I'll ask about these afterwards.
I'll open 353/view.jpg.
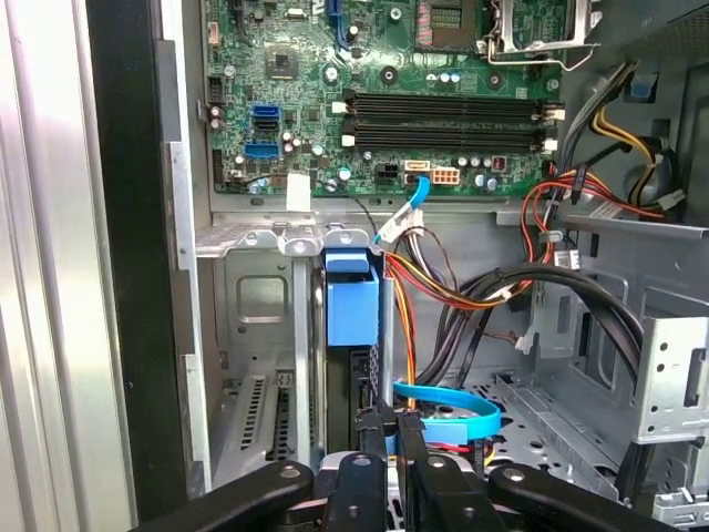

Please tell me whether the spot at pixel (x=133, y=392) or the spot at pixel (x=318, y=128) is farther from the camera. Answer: The spot at pixel (x=318, y=128), it's more distant.
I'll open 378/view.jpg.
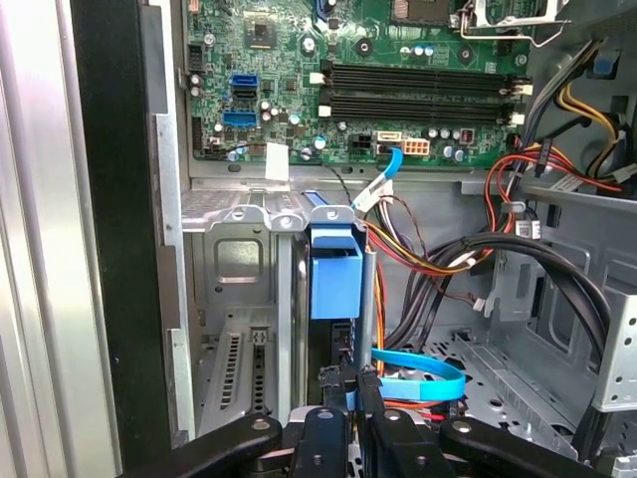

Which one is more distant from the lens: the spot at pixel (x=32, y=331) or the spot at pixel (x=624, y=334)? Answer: The spot at pixel (x=32, y=331) sits farther back.
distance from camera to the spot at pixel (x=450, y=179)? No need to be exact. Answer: It's roughly 32 cm from the lens.
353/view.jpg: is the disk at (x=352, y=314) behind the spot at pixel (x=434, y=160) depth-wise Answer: no
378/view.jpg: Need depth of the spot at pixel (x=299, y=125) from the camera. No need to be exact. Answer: 29 cm, roughly.
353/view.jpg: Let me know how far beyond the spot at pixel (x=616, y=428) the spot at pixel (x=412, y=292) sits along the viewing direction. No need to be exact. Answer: Approximately 7 cm.
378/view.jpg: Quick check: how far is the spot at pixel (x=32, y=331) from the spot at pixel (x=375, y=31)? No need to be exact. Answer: ~36 cm
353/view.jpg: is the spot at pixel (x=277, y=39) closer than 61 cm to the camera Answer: yes
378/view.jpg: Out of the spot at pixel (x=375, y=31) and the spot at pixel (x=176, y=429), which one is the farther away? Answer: The spot at pixel (x=375, y=31).
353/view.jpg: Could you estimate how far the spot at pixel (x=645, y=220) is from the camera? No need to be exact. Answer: I'd estimate 32 cm.
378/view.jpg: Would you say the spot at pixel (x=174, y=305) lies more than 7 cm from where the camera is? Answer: yes
